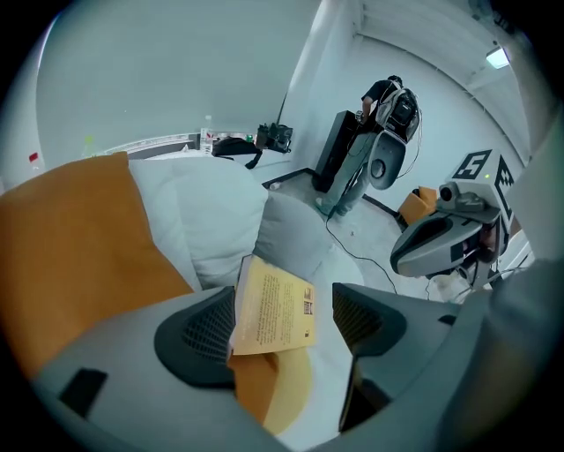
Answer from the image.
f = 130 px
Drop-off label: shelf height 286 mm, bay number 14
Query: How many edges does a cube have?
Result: A cube has twelve edges.
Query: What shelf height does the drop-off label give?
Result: The label gives a shelf height of 286 mm.
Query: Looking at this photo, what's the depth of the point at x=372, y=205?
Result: approx. 2052mm
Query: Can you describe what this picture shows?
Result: A gripper holds a yellowed paperback over a pale sofa with white and orange cushions, while a person wearing a backpack stands farther back in a white-walled room and more equipment with black-and-white markers appears at the right.
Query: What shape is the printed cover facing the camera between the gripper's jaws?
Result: It is roughly rectangular.
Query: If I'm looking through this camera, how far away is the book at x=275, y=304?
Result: approx. 239mm
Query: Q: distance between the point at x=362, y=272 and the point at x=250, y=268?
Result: approx. 946mm
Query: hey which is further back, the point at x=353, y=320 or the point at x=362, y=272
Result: the point at x=362, y=272
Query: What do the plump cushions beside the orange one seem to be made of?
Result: They seem to be made of soft white fabric with padding inside.
